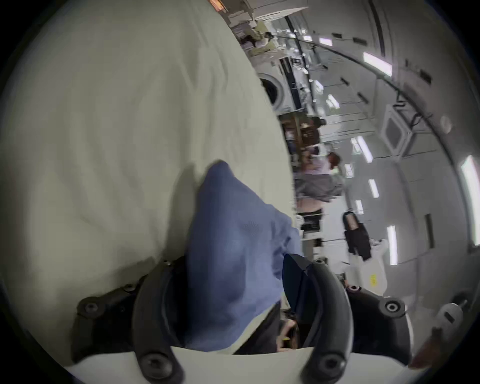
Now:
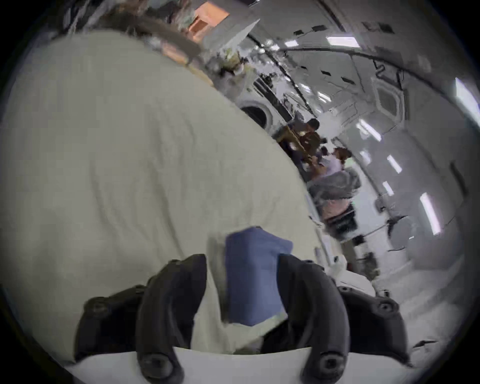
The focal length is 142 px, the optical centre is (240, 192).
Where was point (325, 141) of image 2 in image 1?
[319, 142]
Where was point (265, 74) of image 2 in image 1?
[291, 56]
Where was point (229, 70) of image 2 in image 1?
[252, 40]
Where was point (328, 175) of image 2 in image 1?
[316, 174]
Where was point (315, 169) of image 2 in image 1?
[303, 164]
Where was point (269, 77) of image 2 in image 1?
[292, 62]
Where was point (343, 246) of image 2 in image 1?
[303, 243]
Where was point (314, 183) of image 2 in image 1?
[299, 176]
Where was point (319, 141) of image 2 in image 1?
[317, 139]
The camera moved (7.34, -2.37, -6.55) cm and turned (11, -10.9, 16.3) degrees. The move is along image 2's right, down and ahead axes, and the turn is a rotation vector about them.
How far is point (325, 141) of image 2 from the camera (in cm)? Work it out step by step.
Match in image 1: (319, 142)
Lens distortion: too large to triangulate
Estimated depth ≈ 396.3 cm
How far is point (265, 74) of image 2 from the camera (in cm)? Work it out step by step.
Match in image 1: (291, 56)
Lens distortion: too large to triangulate
Estimated depth ≈ 183.7 cm
